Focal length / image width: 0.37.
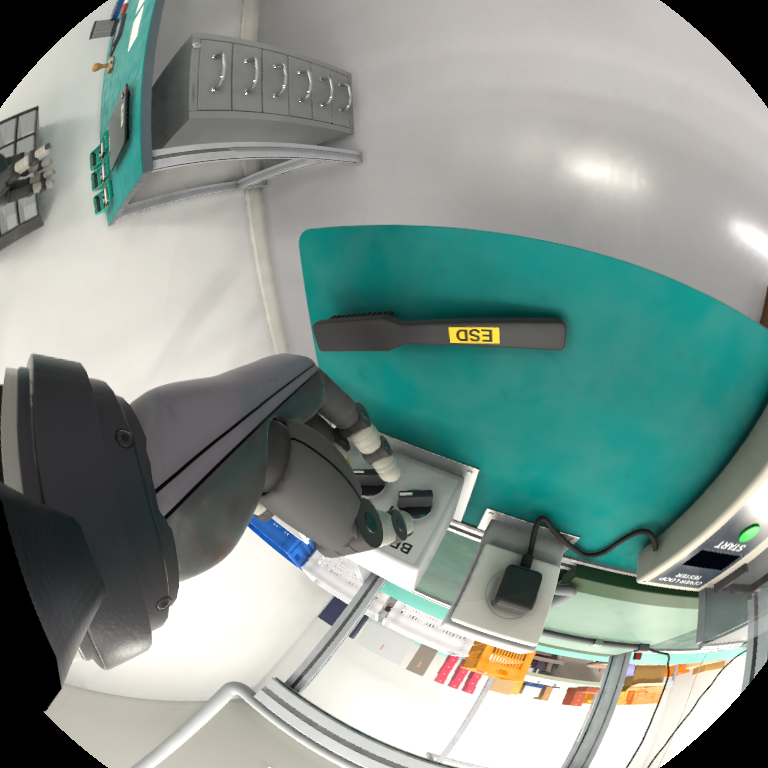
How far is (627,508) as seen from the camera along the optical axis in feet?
0.552

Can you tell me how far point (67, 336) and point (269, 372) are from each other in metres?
1.177

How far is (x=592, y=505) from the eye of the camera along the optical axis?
18.9 centimetres

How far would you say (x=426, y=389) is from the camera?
22.4cm

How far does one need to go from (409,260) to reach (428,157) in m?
0.832

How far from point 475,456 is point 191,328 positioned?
1253mm

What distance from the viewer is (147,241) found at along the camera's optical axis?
2.373 ft

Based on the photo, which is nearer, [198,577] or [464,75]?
[464,75]

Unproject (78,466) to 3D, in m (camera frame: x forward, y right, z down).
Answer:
(0.021, -0.041, 0.011)

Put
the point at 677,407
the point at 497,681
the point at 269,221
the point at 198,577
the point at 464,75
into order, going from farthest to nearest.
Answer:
the point at 497,681 > the point at 198,577 > the point at 269,221 > the point at 464,75 > the point at 677,407

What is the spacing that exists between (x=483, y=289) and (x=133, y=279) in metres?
1.203

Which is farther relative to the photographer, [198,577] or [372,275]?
[198,577]

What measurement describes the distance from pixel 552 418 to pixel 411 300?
129mm

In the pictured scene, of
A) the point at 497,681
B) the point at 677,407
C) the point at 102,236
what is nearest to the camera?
the point at 677,407

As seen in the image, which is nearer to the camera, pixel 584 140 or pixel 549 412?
pixel 549 412

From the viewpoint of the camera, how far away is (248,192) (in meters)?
1.012

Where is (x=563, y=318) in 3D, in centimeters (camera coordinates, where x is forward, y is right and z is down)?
(14.0, 10.4, -3.8)

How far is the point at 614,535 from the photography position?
0.617 ft

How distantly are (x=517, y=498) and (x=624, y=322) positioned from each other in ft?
0.600

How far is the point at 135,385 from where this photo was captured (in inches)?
33.38

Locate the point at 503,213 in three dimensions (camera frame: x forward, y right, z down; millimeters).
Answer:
(692, 355, -507)

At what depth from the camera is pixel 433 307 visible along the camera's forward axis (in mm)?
183

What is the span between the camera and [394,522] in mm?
120
